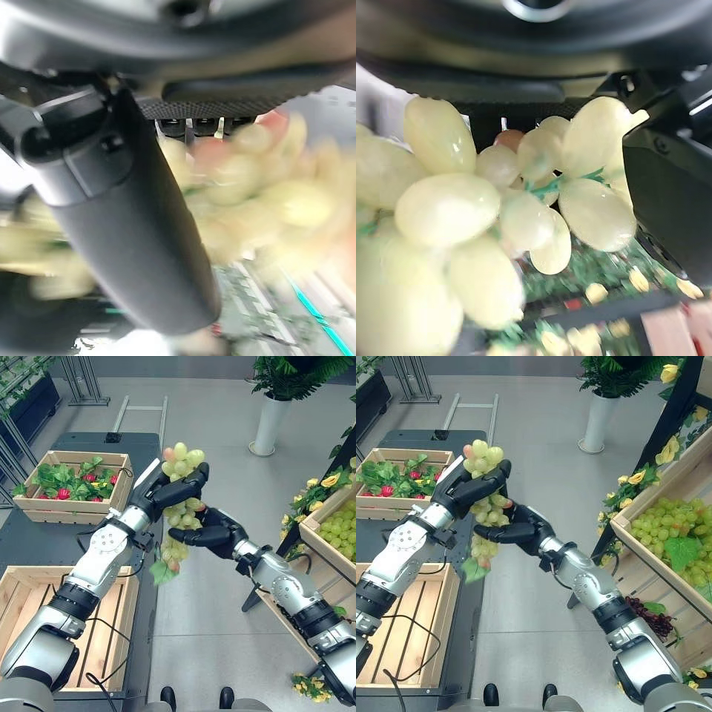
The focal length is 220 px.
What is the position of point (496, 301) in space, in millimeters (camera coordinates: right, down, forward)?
(-12, 41, 73)

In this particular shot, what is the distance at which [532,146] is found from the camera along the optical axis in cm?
8.8

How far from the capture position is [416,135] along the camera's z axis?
0.226ft

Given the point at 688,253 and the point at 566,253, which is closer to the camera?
the point at 688,253

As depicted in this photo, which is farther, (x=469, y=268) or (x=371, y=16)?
(x=469, y=268)

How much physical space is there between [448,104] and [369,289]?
0.06m

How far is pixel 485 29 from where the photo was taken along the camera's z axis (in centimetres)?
4.2

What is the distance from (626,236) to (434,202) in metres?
0.07

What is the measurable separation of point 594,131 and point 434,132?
52 millimetres

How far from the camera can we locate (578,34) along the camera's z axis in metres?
0.04

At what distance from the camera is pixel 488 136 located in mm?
118

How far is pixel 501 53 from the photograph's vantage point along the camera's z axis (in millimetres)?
47

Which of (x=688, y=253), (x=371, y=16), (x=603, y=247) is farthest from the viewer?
(x=603, y=247)

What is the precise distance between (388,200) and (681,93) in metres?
0.08

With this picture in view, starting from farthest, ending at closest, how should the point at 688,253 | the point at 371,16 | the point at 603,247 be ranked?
the point at 603,247
the point at 688,253
the point at 371,16

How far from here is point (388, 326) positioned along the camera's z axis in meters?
0.07

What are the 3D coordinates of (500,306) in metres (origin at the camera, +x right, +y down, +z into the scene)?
(-0.011, 0.042, 0.073)

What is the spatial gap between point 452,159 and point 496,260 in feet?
0.12

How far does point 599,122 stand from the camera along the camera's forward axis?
0.08m

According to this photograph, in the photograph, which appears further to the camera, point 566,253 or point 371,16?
point 566,253

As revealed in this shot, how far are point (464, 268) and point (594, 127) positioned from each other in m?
0.07

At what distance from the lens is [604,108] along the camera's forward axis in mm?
77

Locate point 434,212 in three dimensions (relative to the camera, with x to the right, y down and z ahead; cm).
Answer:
(-2.8, 1.0, 6.4)
